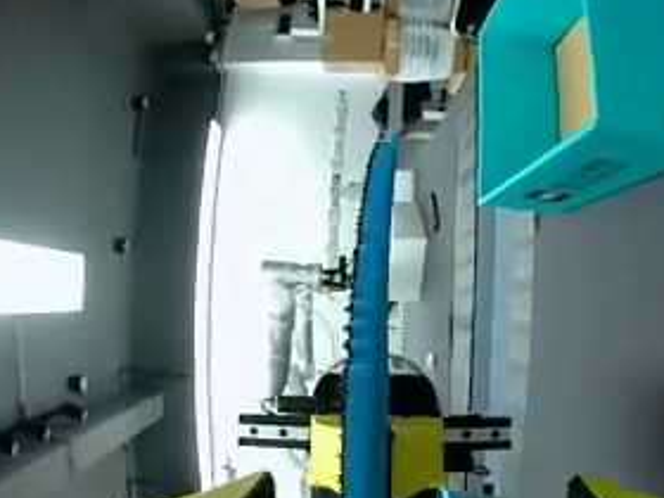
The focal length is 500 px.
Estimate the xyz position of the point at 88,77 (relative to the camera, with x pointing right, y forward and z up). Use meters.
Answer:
(-2.114, 3.727, 1.474)

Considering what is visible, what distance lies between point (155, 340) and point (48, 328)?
4.657 ft

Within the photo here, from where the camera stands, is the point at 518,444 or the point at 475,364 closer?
the point at 518,444

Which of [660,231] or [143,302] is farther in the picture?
[143,302]

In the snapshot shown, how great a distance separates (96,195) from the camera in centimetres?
411.2

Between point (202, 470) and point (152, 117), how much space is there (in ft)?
11.847

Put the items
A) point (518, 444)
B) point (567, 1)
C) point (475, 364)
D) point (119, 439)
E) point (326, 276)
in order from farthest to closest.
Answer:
point (119, 439) → point (326, 276) → point (475, 364) → point (518, 444) → point (567, 1)

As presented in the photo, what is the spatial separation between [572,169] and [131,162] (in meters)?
4.904

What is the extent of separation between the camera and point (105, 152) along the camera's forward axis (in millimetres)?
4204

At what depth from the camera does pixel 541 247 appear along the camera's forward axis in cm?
79.9

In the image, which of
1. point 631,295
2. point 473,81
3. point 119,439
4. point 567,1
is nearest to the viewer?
point 631,295

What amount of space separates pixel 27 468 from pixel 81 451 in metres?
0.752

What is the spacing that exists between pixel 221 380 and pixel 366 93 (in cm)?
301.6

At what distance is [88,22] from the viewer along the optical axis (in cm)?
351.1

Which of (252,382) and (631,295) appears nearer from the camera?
(631,295)

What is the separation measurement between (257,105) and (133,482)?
4.028m

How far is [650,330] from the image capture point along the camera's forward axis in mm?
457

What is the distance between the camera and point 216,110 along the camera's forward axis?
489.6cm

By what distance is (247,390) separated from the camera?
4.585 m

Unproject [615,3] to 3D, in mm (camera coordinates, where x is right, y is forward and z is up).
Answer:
(246, 366, 236)

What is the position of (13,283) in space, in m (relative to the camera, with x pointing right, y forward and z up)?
(-1.360, 1.793, -0.104)

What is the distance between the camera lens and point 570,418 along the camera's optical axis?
0.637 meters

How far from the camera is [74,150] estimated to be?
145.30 inches
